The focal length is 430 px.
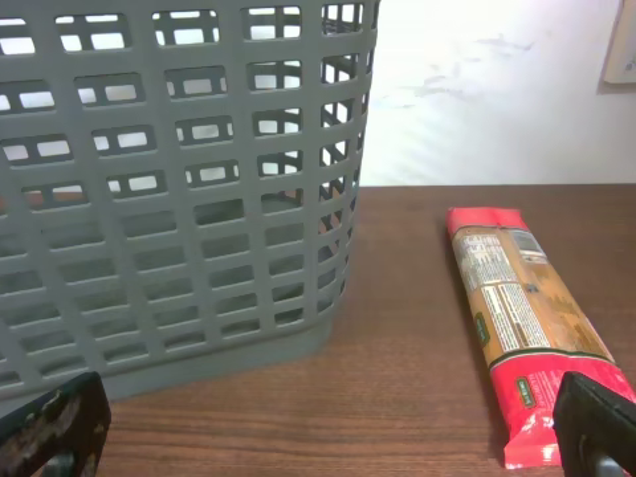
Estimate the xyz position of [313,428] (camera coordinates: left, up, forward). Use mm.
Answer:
(3, -124, 279)

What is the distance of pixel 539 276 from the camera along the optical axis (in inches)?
14.47

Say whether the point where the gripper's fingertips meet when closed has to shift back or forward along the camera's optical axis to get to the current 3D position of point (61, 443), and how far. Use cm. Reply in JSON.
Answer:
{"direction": "back", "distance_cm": 1.7}

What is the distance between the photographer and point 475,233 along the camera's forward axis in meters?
0.429

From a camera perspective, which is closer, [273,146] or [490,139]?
[273,146]

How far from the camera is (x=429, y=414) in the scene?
0.283m

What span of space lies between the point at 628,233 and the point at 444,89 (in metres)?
0.279

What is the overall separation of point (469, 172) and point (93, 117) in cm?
52.4

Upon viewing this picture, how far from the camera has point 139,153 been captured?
0.661 ft

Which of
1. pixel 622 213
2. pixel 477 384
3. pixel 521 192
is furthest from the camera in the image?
pixel 521 192

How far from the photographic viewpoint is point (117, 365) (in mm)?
277

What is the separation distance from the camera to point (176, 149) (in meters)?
0.204

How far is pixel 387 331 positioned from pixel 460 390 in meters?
0.076

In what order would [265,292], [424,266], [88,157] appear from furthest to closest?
[424,266]
[265,292]
[88,157]

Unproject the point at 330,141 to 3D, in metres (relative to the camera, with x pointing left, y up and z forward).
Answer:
(-0.007, 0.051, 0.226)

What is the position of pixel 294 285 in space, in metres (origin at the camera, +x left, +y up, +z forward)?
(0.015, -0.031, 0.289)

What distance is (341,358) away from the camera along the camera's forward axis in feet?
1.087

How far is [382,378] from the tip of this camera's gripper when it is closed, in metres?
0.232

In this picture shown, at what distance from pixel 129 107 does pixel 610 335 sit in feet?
1.238

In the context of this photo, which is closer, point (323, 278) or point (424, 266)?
point (323, 278)

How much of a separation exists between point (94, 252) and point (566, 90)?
0.575 meters

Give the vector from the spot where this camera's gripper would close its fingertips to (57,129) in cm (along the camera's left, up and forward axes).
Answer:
(11.3, 8.1, 9.0)

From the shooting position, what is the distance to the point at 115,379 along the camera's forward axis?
291 millimetres

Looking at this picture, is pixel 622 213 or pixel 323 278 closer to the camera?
pixel 323 278

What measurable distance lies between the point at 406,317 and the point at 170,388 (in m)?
0.195

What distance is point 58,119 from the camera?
183mm

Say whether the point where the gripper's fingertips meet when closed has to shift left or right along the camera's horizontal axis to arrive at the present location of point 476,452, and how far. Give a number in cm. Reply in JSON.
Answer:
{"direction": "right", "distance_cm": 9.3}
